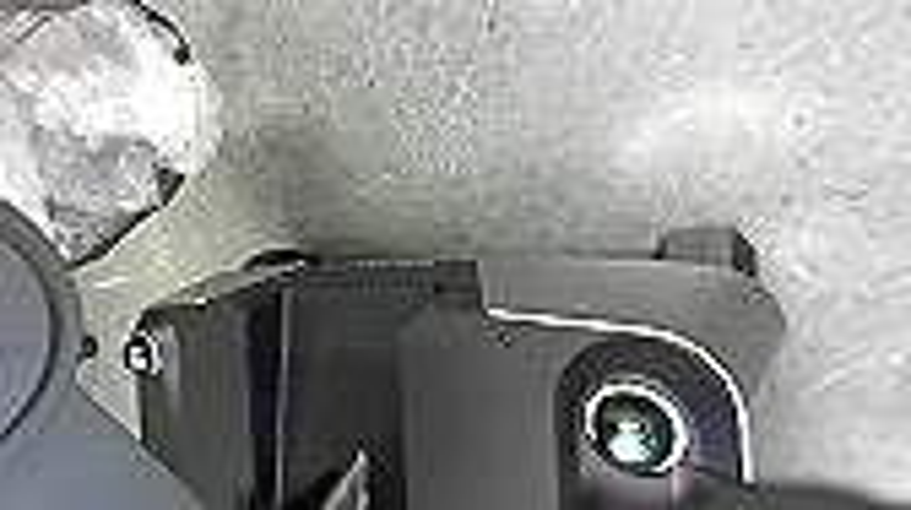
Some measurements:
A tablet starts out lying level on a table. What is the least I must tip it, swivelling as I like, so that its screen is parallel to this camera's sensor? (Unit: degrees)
Roughly 33°

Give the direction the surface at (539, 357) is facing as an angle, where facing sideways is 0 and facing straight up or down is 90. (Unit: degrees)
Roughly 82°

